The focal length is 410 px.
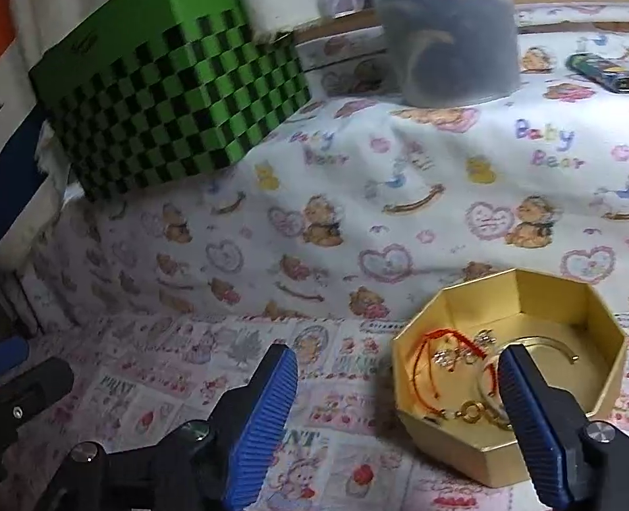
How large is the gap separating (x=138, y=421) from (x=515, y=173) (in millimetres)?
307

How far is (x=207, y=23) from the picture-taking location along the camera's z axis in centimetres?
20.5

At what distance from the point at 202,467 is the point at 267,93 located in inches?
9.72

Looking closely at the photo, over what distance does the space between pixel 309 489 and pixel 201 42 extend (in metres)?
0.25

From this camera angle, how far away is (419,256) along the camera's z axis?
0.808 feet

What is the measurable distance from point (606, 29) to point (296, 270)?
29.4 centimetres

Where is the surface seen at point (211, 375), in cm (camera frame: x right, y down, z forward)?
(-8.2, 9.1, 29.6)

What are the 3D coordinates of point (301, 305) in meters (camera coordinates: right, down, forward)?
(-0.011, 0.039, 0.318)

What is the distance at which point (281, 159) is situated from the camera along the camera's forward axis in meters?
0.24

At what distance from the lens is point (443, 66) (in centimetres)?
19.1

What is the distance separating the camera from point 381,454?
0.20 meters

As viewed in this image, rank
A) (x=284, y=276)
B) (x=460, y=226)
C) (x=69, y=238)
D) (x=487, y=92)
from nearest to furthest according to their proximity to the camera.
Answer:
(x=487, y=92), (x=460, y=226), (x=284, y=276), (x=69, y=238)

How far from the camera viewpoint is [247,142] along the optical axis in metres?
0.25

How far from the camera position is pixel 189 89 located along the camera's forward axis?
0.691 ft

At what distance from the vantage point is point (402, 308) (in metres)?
0.28

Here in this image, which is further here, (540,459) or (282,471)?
(282,471)

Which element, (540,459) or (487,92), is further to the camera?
(487,92)

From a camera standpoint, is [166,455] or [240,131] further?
[240,131]

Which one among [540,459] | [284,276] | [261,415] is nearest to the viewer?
[540,459]

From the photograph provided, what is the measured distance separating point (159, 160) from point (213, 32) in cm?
8.9

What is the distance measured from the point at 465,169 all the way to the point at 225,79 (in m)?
0.15

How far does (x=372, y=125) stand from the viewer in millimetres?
213

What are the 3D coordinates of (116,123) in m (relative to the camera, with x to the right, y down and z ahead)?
(-0.141, -0.087, 0.246)
